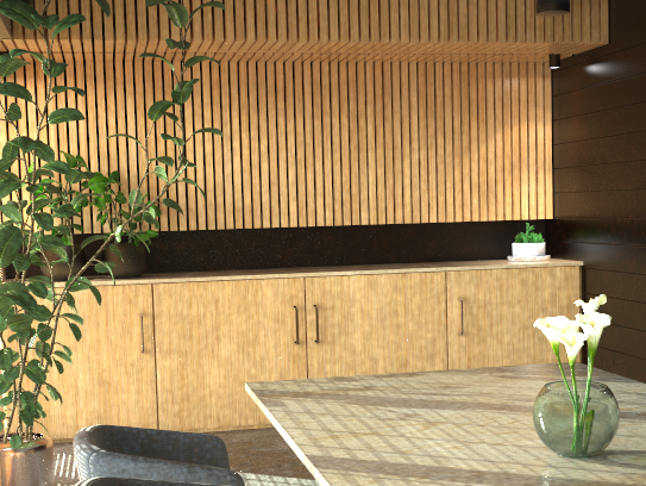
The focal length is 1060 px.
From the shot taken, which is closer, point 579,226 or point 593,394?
point 593,394

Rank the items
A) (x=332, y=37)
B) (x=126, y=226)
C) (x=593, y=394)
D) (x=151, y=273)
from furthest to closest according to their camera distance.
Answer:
(x=151, y=273)
(x=126, y=226)
(x=332, y=37)
(x=593, y=394)

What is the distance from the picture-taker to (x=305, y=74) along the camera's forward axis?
925cm

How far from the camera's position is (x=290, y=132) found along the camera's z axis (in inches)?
364

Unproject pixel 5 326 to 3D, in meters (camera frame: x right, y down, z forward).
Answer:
(-1.76, 0.47, 5.87)

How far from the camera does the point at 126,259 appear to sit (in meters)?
8.51

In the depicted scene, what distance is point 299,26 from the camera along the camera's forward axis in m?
8.08

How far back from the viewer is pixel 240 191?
9.16 m

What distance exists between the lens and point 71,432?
834 cm

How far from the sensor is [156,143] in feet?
30.2

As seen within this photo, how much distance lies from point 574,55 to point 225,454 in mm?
5938

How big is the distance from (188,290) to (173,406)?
3.12ft

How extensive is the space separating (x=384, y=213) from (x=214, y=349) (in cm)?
202

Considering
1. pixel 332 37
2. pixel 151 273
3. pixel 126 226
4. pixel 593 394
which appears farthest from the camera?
pixel 151 273

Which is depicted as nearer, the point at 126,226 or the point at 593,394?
the point at 593,394

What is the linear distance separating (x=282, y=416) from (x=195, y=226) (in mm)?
4826

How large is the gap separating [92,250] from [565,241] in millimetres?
4220

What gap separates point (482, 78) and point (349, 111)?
4.16ft

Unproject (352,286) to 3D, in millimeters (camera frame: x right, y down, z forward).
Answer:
(248, 362, 8762)

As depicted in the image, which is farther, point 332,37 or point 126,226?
point 126,226

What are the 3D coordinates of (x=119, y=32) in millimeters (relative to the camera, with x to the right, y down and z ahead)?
(-1484, -1530, 7817)

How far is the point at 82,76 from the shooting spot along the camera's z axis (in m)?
8.88

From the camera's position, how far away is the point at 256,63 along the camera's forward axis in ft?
30.7
